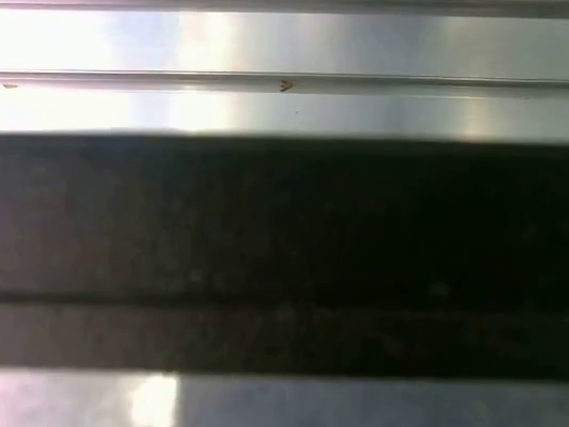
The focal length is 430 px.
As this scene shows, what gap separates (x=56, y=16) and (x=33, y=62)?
25mm

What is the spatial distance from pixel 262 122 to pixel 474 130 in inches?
3.94

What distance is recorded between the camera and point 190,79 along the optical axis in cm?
20.5

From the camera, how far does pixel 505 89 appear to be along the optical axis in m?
0.20

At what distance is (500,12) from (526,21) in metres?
0.01

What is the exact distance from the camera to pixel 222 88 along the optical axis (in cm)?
20.5

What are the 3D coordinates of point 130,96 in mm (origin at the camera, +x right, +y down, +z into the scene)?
(-73, -56, 206)

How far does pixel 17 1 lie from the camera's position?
210 mm

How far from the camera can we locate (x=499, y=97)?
0.20 metres

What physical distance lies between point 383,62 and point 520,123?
2.77 inches

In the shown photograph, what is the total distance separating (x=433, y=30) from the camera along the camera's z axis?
20.2 centimetres

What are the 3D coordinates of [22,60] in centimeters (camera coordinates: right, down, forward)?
(-12.5, -7.3, 20.8)

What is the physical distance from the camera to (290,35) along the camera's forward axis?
0.20 m

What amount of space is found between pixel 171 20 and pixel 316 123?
85mm

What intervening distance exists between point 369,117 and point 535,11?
0.306ft

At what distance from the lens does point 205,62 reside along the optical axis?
0.672 feet

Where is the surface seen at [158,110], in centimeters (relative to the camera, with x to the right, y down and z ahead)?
(-6.0, -4.9, 20.5)

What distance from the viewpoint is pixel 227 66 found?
20.4cm
